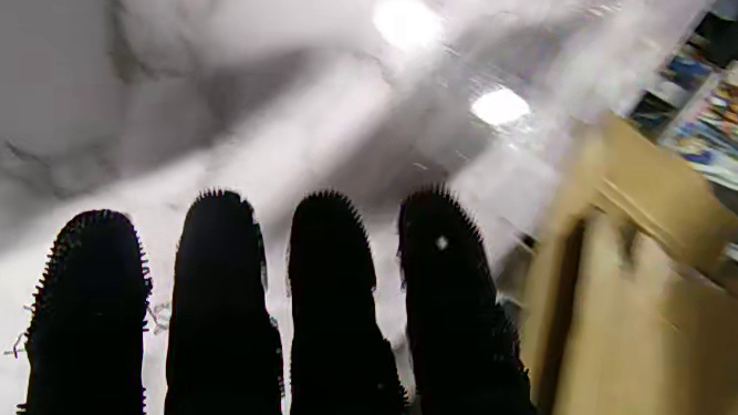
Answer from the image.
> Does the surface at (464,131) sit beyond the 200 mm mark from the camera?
yep
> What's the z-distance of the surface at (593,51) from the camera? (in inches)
18.4 in
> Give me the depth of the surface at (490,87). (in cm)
34.1 cm
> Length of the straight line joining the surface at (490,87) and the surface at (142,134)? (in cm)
23.2 cm
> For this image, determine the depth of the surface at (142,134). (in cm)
15.3 cm
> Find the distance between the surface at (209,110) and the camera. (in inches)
6.5 in
